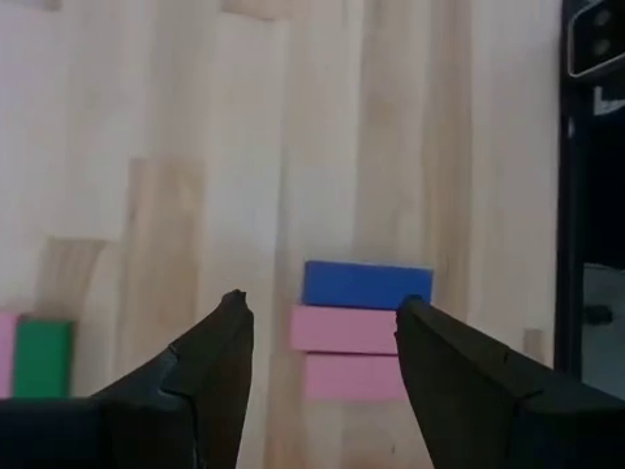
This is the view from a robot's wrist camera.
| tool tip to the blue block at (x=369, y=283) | 14.0 cm |
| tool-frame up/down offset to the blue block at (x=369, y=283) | 5.2 cm down |
